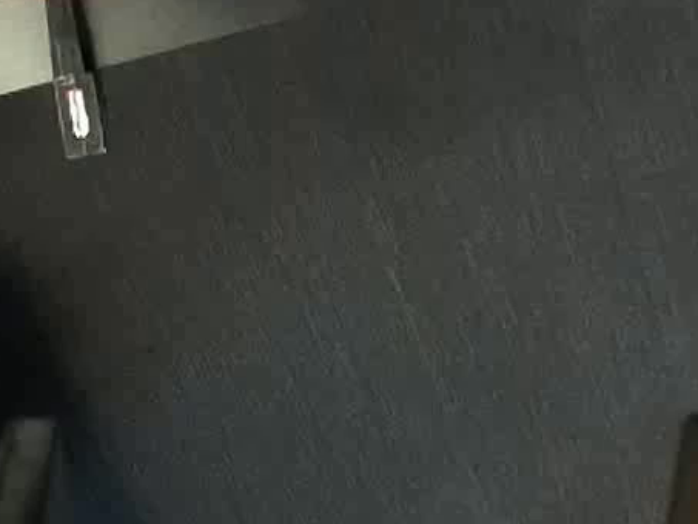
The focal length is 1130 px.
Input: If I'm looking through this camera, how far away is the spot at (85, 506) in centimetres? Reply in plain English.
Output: About 152 cm from the camera.
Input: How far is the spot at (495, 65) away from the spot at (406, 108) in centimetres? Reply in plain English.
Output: Around 12 cm.
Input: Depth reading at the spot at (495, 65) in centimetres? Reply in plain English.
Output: Somewhere near 147 cm.
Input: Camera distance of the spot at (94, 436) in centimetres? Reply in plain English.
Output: That's 149 cm.
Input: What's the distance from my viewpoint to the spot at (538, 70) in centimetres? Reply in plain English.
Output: 148 cm.
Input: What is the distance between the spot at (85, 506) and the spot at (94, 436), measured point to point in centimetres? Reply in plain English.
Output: approx 11 cm
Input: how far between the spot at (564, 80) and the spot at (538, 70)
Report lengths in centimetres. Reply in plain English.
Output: Roughly 4 cm.
